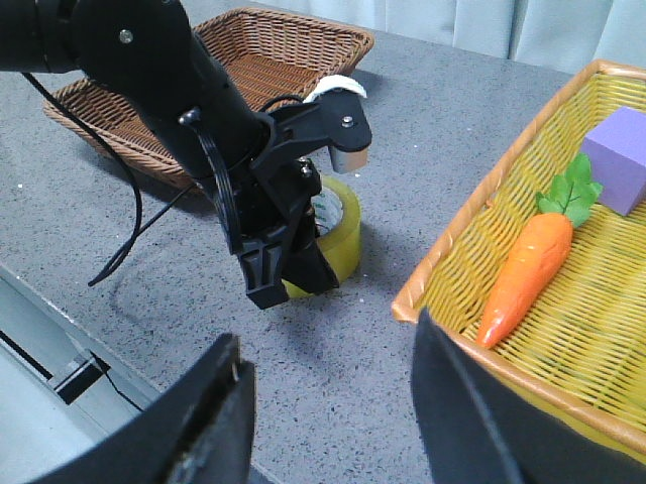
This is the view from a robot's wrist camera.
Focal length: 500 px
lateral correction for the yellow basket at pixel (572, 358):
Right
sideways move to the toy carrot:
Right: 6 inches
gap fingertips the purple block:
16 inches
the toy carrot forward separation from the jaw tips along the gripper's axis:
10 inches
fingertip plane to the yellow basket at pixel (572, 358):
8 inches
